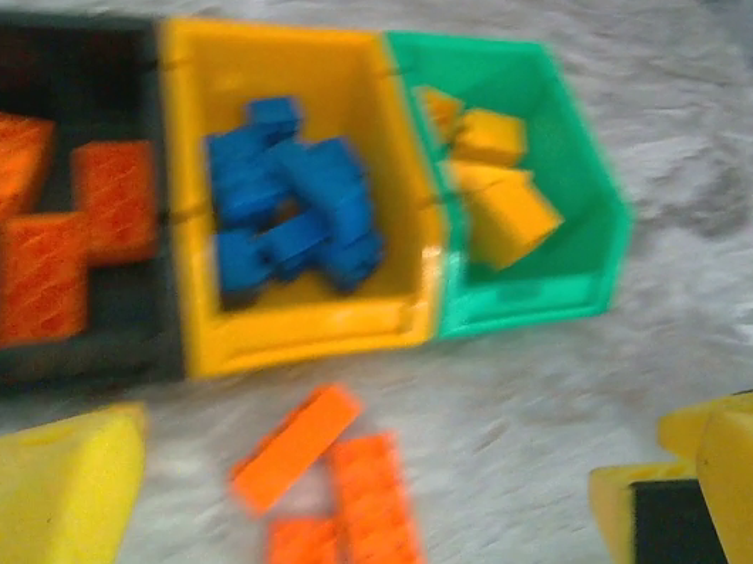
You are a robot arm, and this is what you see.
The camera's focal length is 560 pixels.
gap between jaw tips and the red-orange brick at pixel (2, 155)? Answer: The red-orange brick at pixel (2, 155) is 29.7 cm away.
Where does the green container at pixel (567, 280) sit, left or right, with respect to the gripper? Answer: From what I can see, right.
how far r the fingers from the small orange brick at pixel (112, 171) Answer: It's 27.2 cm.
Are the gripper fingertips closer than 20 cm to the yellow lego at pixel (492, 138)? Answer: No.
Tool tip moves 9 cm along its heading. Still short of the green container afterwards? Answer: Yes.
